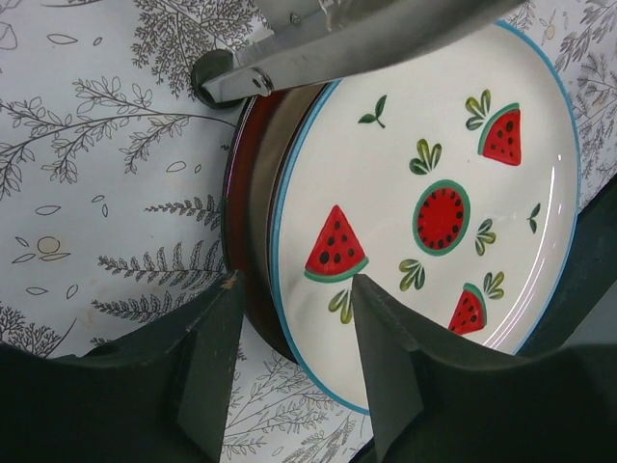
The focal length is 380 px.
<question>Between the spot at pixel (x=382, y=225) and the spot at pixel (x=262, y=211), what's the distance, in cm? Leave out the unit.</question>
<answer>6</answer>
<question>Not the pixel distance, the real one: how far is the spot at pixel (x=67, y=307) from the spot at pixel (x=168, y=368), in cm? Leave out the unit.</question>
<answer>12</answer>
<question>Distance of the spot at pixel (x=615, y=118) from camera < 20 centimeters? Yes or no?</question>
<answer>No</answer>
